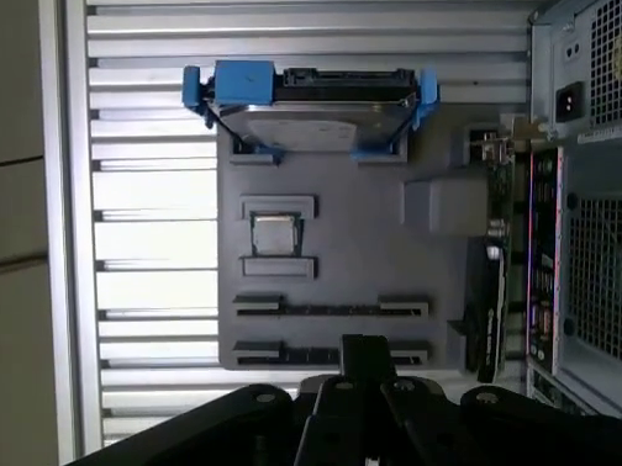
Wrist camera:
Prompt: The surface at x=611, y=226 to the surface at x=20, y=143, how far? [centimetres] Digits only.
Response: 129.7

Prompt: The surface at x=438, y=183 to the surface at x=159, y=371, how far? [centimetres] Digits only.
Response: 27.7

Prompt: The surface at x=121, y=144 to the surface at x=433, y=77, how far? [centimetres] Digits only.
Response: 26.3

Prompt: depth check: the surface at x=121, y=144 vs the surface at x=20, y=143, which is farther
Response: surface at x=20, y=143

Prompt: Camera-to-surface at x=433, y=77 range? [centimetres] Digits only.
Response: 21.0

Prompt: quick check: the surface at x=159, y=371 or the surface at x=438, y=183 closer to cam?
Response: surface at x=438, y=183

Prompt: Which of the surface at x=611, y=226 and the surface at x=564, y=31 is at the front, depth-wise?
Response: surface at x=611, y=226

